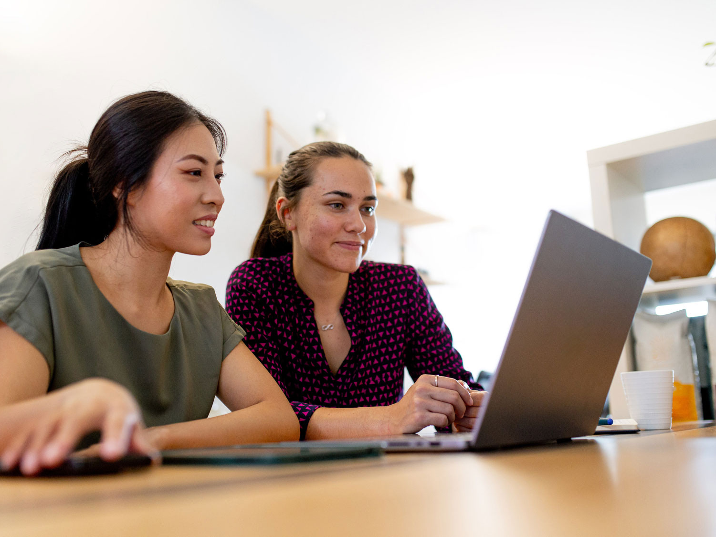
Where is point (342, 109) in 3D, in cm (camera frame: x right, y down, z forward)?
(-10, -106, 421)

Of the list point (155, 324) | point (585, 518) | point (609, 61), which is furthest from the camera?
point (609, 61)

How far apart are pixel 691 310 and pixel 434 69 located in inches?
108

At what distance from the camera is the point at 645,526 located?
239 millimetres

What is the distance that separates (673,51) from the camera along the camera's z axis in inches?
160

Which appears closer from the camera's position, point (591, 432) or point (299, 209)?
point (591, 432)

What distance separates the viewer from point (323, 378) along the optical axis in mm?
1475

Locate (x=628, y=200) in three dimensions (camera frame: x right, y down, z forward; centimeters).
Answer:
(89, -23, 207)

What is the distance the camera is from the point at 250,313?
1407 mm

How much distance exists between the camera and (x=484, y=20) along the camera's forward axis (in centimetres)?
373

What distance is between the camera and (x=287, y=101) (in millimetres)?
3637

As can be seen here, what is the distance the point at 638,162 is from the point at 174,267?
1.87m

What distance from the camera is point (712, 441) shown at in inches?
25.5

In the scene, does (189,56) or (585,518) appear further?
(189,56)

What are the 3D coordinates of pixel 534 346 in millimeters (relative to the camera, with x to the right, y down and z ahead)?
(171, 76, 607)

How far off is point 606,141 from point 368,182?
4562 millimetres

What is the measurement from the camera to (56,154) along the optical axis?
239 cm

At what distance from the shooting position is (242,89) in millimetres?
3280

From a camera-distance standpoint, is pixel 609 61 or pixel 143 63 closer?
pixel 143 63

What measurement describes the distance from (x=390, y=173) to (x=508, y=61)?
1.12 m

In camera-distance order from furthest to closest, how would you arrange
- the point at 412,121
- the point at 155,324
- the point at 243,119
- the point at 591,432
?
the point at 412,121 → the point at 243,119 → the point at 155,324 → the point at 591,432

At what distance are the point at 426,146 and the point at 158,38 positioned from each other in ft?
9.09

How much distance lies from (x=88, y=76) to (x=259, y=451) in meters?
2.46
